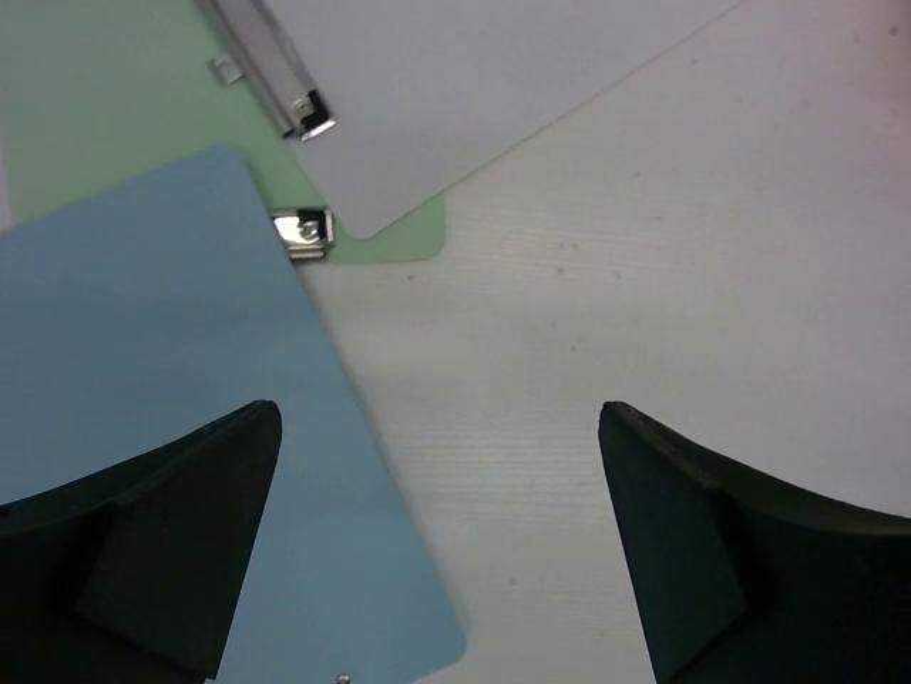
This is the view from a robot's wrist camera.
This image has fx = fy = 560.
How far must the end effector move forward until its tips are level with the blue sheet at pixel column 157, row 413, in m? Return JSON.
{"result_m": 0.076}
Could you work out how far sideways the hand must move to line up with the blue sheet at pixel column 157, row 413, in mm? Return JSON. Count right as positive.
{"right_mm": -154}
